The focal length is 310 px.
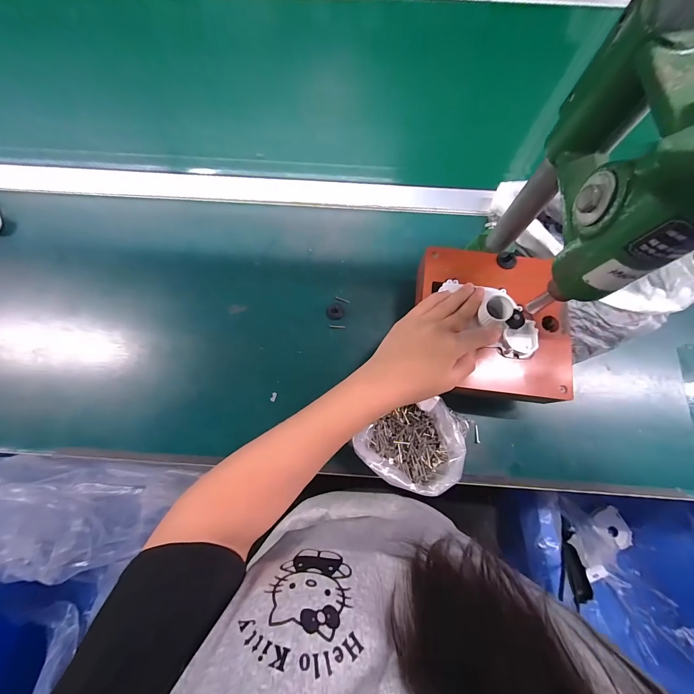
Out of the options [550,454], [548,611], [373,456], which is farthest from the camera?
[550,454]

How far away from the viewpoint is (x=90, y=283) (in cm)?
40.1

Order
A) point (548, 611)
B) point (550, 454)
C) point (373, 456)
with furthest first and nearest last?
point (550, 454) → point (373, 456) → point (548, 611)

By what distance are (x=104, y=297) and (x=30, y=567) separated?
13.45 inches

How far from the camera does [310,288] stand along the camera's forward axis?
1.319 ft

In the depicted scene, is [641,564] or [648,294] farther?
[641,564]

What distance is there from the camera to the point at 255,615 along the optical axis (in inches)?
8.49

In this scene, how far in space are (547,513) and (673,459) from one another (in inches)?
7.35

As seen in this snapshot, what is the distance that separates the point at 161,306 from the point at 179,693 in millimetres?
362

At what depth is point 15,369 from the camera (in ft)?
1.252

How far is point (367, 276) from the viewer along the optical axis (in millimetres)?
406

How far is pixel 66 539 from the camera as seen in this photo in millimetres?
414

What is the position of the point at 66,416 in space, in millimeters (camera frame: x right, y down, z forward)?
(-325, 81, 361)

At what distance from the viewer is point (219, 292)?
401 mm

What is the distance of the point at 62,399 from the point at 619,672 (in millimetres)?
534

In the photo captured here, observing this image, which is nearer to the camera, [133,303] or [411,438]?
[411,438]

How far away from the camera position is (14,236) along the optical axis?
42.0cm

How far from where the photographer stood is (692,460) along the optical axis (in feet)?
1.146

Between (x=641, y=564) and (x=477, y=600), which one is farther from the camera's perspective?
(x=641, y=564)

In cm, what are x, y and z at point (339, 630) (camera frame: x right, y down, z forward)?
(-0.5, 19.4, 21.3)

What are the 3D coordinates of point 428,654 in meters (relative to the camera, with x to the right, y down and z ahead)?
(0.052, 0.198, 0.200)

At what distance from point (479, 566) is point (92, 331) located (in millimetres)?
486

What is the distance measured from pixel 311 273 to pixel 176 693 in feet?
1.227
